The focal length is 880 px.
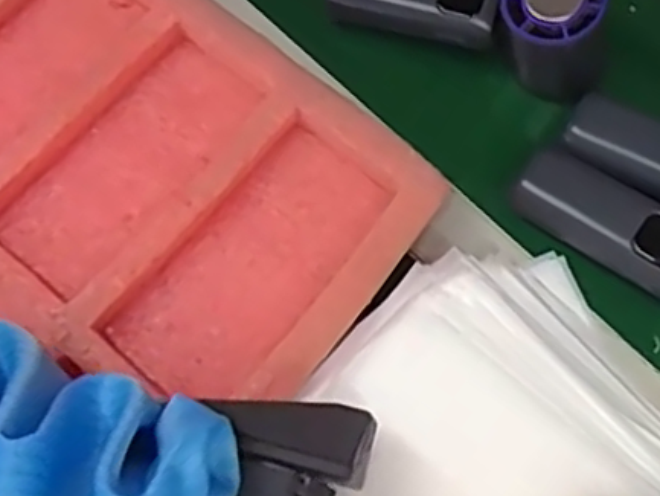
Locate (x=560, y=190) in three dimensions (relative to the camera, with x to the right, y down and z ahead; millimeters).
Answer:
(115, -29, 429)

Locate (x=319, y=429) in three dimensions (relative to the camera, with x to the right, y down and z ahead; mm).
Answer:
(-3, 75, 378)

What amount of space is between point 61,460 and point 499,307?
0.609 ft

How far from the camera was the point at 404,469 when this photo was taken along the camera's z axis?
367 mm

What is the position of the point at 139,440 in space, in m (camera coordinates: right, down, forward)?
(-0.067, 0.069, 0.337)

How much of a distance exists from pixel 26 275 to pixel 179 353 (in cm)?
8.0

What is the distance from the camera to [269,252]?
1.430 ft

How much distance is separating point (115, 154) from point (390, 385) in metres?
0.196

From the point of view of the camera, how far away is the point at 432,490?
0.365 m

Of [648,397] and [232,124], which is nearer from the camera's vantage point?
[648,397]

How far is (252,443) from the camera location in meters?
0.338

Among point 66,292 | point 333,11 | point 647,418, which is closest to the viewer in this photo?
point 647,418

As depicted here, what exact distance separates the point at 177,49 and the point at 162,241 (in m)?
0.114

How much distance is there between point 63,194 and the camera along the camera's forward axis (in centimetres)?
45.9

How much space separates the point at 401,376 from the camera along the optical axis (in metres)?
0.371

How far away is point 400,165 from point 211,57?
0.125m

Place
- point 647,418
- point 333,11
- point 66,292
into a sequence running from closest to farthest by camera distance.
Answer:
1. point 647,418
2. point 66,292
3. point 333,11

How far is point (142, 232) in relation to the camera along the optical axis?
429 mm

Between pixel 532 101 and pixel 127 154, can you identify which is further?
pixel 532 101

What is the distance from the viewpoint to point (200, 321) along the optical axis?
0.430 metres

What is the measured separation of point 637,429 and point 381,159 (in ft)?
0.564

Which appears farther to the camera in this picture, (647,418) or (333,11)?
(333,11)

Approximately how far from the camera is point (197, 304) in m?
0.434
